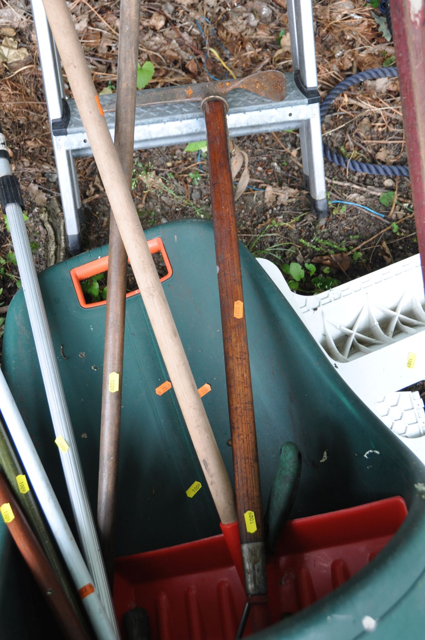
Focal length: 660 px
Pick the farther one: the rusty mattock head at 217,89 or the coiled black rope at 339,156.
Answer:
coiled black rope
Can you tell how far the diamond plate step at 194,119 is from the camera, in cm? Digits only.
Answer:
110.5
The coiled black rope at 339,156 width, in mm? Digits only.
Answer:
179
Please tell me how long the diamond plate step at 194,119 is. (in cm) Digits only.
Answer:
44.8
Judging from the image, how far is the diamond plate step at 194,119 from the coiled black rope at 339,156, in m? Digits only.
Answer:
0.387
